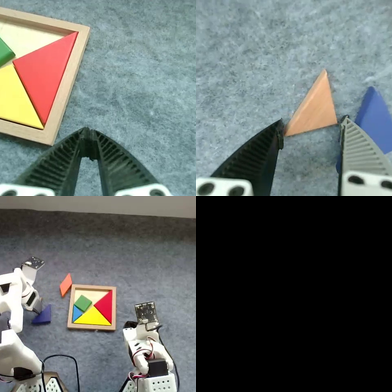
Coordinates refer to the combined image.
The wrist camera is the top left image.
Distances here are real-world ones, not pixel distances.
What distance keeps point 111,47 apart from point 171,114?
8.8 centimetres

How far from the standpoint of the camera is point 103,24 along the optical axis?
7.84 inches

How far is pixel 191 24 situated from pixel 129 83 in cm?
10.4

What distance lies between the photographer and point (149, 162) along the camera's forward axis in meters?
0.149

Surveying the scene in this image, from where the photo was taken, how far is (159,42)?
19.1cm

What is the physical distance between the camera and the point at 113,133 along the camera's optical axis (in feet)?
0.516

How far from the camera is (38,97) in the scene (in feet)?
0.516

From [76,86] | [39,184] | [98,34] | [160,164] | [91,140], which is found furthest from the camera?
[98,34]

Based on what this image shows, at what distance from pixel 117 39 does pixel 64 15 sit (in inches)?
2.59

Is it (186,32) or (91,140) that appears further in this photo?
(186,32)

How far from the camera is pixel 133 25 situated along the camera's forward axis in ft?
0.654

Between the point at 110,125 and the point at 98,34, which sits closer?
the point at 110,125

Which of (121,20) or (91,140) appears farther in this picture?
(121,20)

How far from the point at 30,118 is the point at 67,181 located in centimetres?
8.2

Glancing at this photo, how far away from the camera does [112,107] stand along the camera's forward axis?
16.5 centimetres

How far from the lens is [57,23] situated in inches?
7.34

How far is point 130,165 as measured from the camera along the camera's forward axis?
0.090m

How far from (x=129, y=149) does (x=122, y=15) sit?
14.4cm

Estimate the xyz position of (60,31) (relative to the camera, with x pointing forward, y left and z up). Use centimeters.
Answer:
(18.8, 3.8, 6.8)

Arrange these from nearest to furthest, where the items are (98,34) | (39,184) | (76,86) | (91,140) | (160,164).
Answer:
(39,184), (91,140), (160,164), (76,86), (98,34)

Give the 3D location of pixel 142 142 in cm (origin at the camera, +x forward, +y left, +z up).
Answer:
(15.4, -3.8, -3.8)

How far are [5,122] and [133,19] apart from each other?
0.538 ft

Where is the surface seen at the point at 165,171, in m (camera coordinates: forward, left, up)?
(0.147, -0.054, -0.058)
